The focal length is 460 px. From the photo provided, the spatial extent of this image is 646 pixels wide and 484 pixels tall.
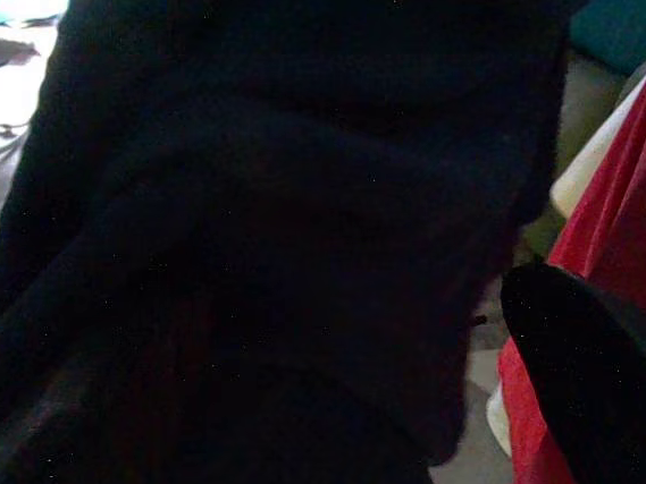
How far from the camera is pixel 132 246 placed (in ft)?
0.229

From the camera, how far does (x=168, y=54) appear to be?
7.5 cm

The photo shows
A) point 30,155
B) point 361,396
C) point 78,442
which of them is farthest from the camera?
point 361,396

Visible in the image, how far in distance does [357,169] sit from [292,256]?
0.068 ft

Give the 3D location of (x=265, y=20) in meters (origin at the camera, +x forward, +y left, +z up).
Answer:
(0.078, 0.010, 0.037)

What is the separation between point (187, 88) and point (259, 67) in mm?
12

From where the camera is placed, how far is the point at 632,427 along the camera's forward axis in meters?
0.061

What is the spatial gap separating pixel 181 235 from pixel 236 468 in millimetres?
53

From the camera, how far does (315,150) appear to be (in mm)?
76

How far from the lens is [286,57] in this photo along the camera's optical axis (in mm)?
79

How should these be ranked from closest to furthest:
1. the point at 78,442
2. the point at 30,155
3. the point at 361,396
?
the point at 78,442, the point at 30,155, the point at 361,396

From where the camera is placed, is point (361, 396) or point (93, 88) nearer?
point (93, 88)

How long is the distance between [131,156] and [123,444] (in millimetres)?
44

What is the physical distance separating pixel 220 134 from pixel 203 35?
0.017m

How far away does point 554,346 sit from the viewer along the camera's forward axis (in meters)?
0.082

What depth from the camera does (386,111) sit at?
79mm

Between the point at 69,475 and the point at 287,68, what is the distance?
6.6 cm

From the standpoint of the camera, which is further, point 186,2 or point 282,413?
point 282,413

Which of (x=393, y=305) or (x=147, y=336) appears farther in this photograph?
(x=393, y=305)

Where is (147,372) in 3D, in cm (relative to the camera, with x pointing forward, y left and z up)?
(6.6, 2.5, -1.9)

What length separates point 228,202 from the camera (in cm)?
7.4

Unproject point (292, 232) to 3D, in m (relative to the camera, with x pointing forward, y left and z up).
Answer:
(0.082, 0.005, 0.002)

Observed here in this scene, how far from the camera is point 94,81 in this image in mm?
74
